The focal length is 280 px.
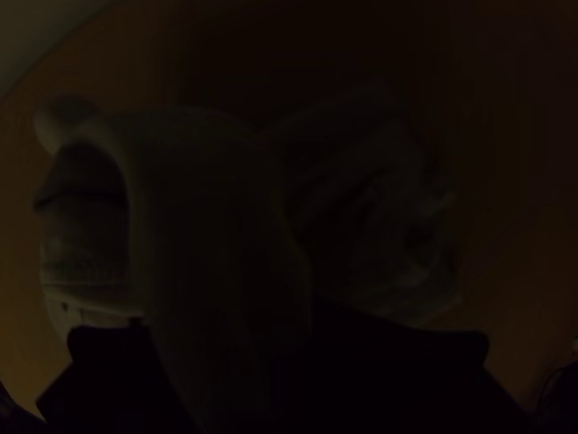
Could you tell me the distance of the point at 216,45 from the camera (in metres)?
0.195

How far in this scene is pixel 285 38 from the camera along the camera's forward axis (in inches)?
7.84

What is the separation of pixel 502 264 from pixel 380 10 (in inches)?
11.08

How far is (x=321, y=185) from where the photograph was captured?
0.156m

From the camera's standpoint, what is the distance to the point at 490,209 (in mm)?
215

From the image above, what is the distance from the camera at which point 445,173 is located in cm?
19.3

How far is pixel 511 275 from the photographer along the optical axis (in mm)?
222

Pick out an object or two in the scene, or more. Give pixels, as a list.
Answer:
- t-shirt (215, 210)

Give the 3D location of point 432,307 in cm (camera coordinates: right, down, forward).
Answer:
(10.0, 6.2, 16.8)

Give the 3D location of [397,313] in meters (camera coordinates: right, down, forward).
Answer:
(0.072, 0.063, 0.166)

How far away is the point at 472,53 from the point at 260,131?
247 millimetres

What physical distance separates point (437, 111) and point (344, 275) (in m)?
0.163

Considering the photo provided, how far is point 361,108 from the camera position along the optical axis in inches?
6.87

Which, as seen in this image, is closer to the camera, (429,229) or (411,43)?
(429,229)

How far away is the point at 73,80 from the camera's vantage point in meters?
0.188

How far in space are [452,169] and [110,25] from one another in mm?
357

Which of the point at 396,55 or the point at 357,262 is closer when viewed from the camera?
the point at 357,262
